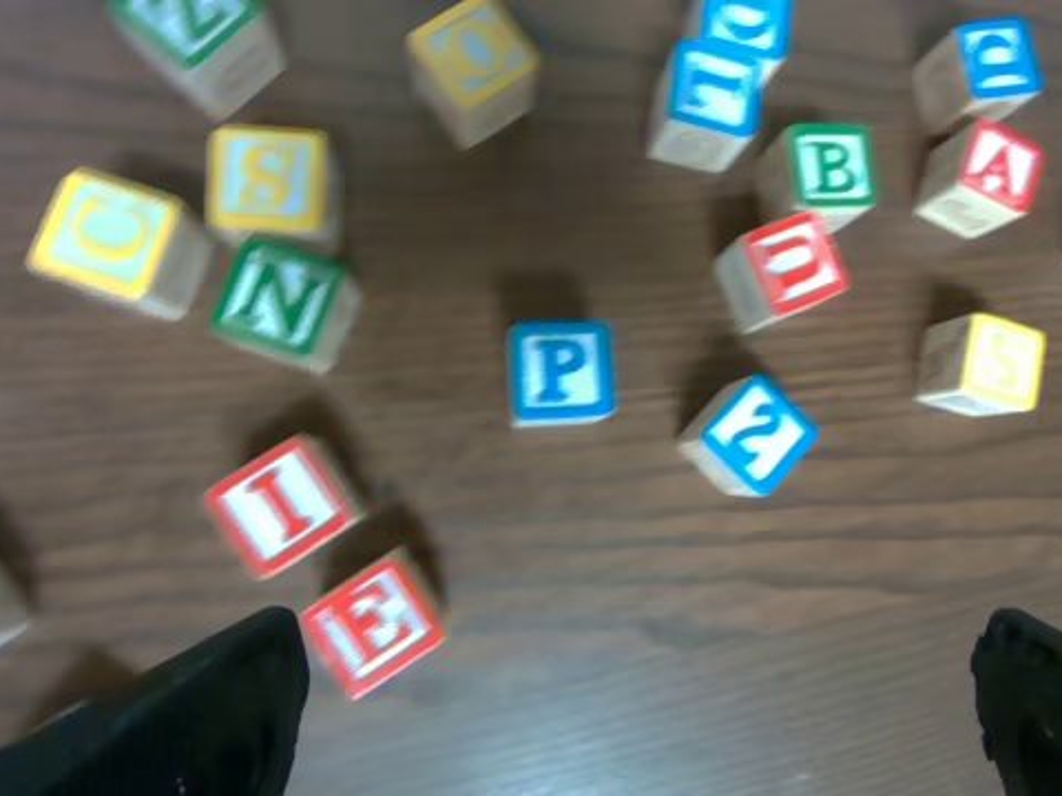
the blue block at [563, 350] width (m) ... 0.032
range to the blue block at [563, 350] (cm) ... 22.1
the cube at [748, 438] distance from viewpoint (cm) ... 23.0
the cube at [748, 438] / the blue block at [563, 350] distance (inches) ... 2.6
